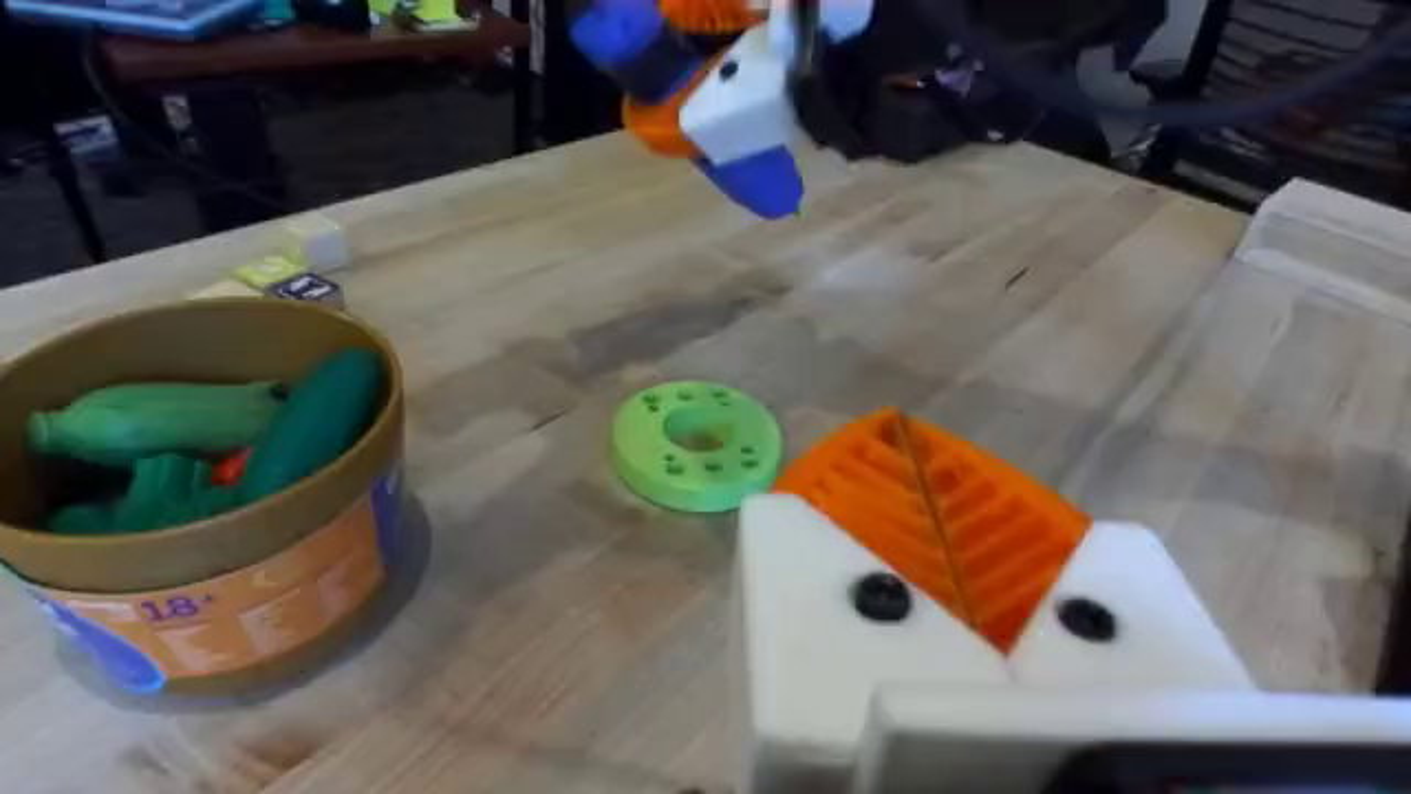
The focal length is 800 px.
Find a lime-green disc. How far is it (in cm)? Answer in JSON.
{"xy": [695, 448], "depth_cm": 42.4}
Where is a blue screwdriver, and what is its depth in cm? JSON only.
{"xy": [766, 181], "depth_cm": 38.0}
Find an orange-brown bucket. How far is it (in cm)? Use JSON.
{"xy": [223, 596], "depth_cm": 25.2}
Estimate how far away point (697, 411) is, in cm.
43.3
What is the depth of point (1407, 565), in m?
0.41
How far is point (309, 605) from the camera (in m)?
0.28
